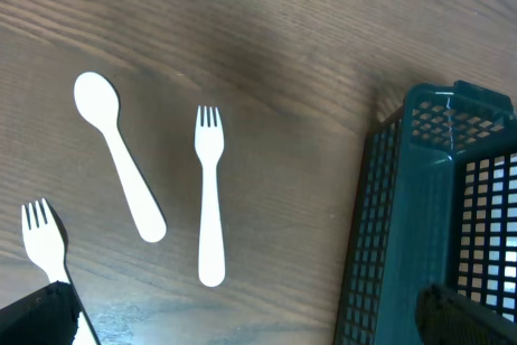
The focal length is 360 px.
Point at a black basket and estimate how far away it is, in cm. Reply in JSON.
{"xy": [445, 223], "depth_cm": 36.0}
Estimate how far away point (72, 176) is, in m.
0.303
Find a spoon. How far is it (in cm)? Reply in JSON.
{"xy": [95, 94], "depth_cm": 31.9}
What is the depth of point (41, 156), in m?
0.301
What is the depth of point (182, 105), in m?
0.333
